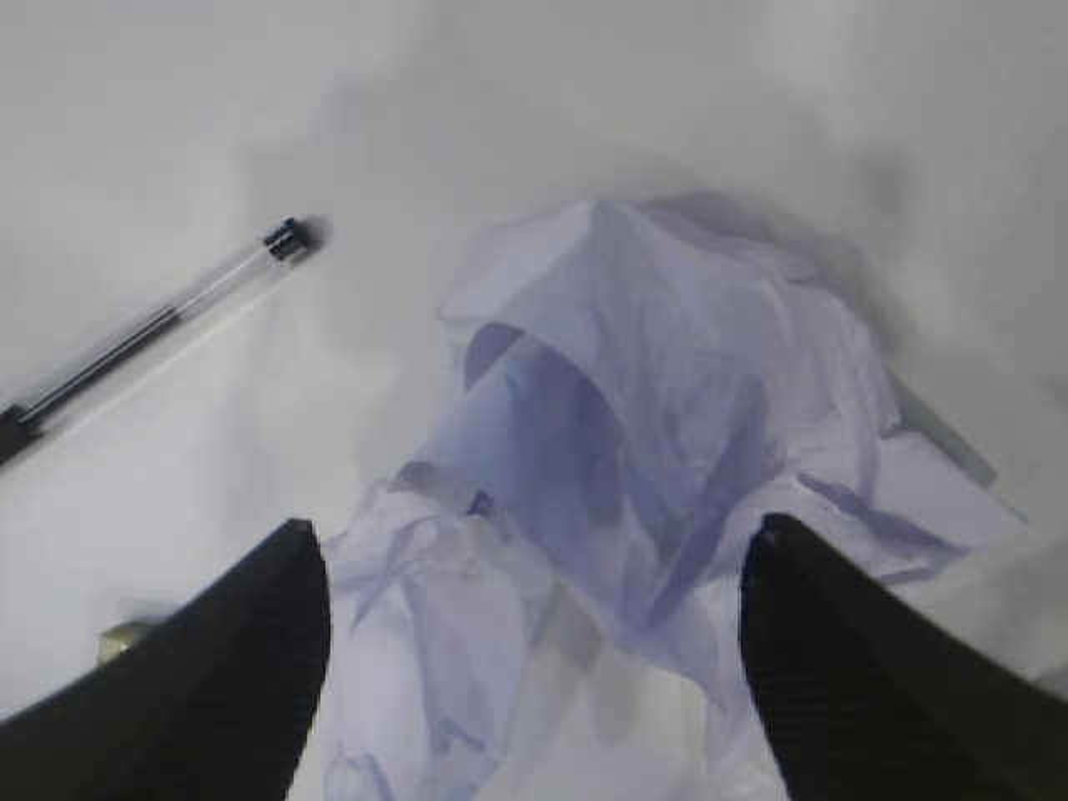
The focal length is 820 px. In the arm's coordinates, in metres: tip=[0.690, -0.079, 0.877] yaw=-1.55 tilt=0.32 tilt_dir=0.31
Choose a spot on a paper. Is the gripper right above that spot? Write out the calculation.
Paper: pixel (651, 503)
Where the gripper would land: (529, 539)
Gap right in the picture ≈ 0.019 m
Gap up in the picture ≈ 0.003 m
Picture right, in the arm's axes = (cos(yaw), sin(yaw)) = (cos(-1.55), sin(-1.55)) = (0.021, -1.000)
Picture up, in the arm's axes = (-sin(yaw), cos(yaw)) = (1.000, 0.021)
Move = gap right · picture right + gap up · picture up = 0.019 · (0.021, -1.000) + 0.003 · (1.000, 0.021) = (0.003, -0.019) m
Goal = tip + move = (0.690, -0.079) + (0.003, -0.019) = (0.693, -0.098) m
Length of the move = √(0.003² + (-0.019)²) = 0.019 m
Lined up (within 0.02 m)? 0.019 < 0.02, so yes
